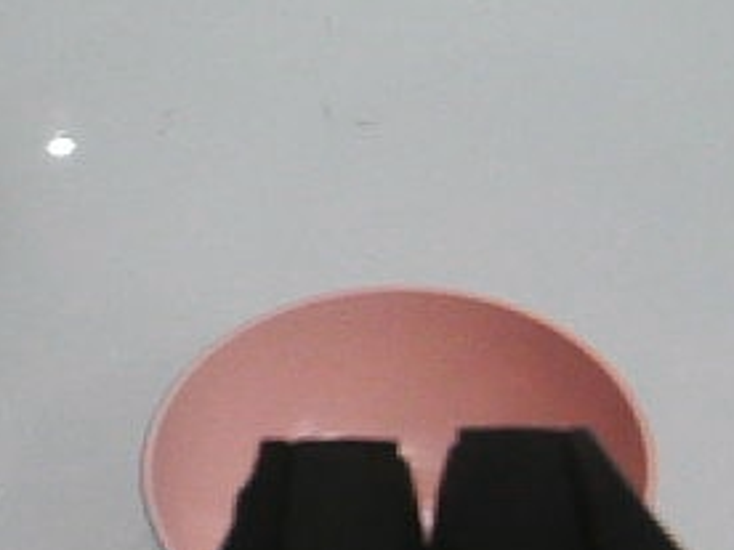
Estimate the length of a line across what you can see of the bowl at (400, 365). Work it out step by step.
Real size ≈ 13.2 cm
Edge pixels: (145, 463), (613, 372)
Size in the image = sqrt((613 - 145)^2 + (463 - 372)^2) = 477 px
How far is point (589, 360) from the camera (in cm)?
37.8
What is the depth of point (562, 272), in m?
0.508
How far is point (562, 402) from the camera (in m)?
0.389
